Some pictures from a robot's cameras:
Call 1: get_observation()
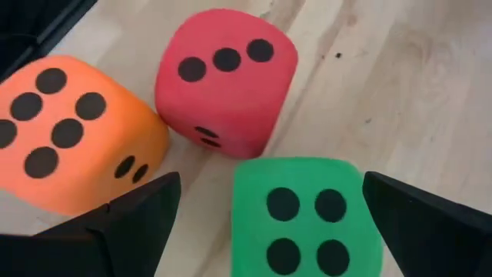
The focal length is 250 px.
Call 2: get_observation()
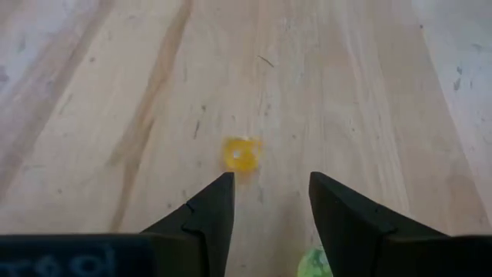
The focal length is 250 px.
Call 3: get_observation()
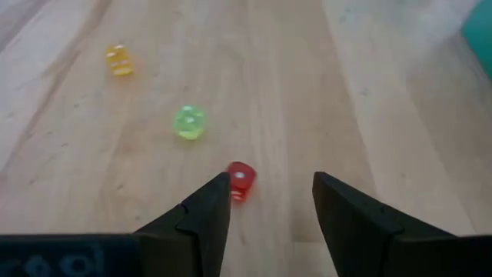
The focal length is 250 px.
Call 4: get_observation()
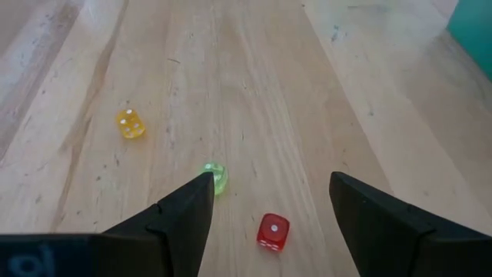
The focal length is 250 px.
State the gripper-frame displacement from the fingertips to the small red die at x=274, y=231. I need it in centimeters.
0.2 to the right; 2.8 down; 0.0 forward

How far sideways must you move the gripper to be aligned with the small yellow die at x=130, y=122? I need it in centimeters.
8.4 to the left

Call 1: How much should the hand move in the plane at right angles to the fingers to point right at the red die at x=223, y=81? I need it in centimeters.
2.3 to the left; 3.9 up

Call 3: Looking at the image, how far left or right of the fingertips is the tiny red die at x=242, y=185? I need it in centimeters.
1.3 to the left

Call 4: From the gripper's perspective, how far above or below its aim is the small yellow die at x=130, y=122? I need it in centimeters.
1.0 up

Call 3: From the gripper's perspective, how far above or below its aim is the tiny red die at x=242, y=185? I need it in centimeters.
0.5 down

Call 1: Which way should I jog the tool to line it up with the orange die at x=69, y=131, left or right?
left

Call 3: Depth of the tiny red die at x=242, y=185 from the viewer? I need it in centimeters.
11.6

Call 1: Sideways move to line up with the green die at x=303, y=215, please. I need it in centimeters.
1.6 to the right

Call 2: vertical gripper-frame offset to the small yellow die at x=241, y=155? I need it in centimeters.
0.4 up

